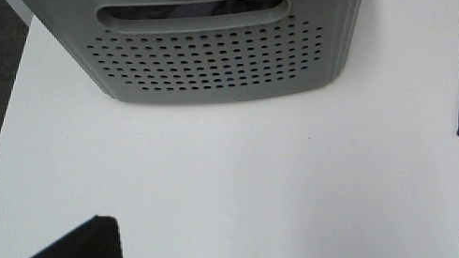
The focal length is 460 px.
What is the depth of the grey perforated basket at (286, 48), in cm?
32.2
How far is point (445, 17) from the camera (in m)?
0.465
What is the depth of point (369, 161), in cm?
39.9
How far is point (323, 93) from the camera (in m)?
0.429
